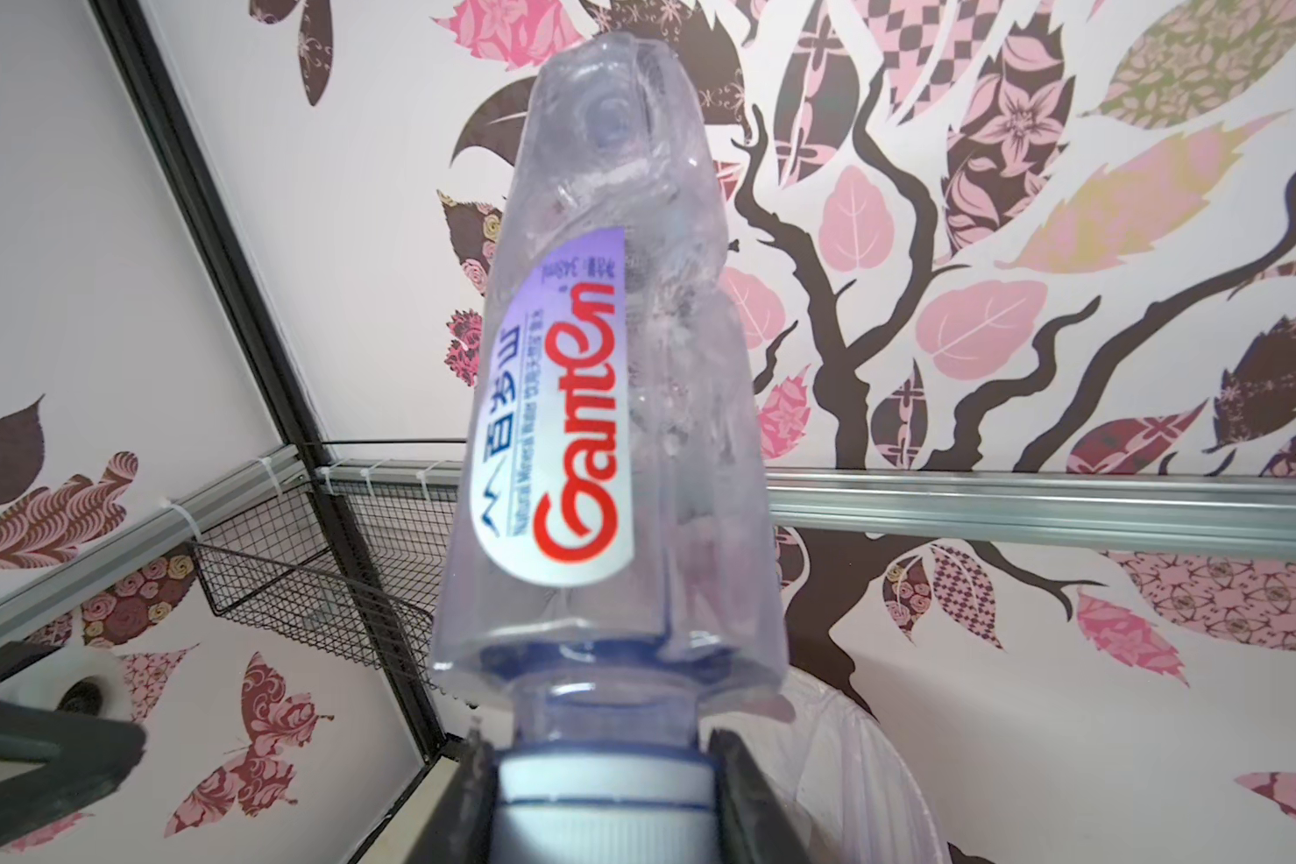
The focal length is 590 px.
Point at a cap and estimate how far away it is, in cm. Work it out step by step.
Position in the image: (607, 837)
Edge pixels: (491, 849), (718, 849)
Span in the image = 718 - 491 = 227 px
Real span ~ 3.0 cm
Distance from the camera = focal length * real span / span in the image = 590 * 3.0 / 227 = 7.8 cm
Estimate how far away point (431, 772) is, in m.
0.81
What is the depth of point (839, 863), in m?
0.44
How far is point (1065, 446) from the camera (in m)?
0.35
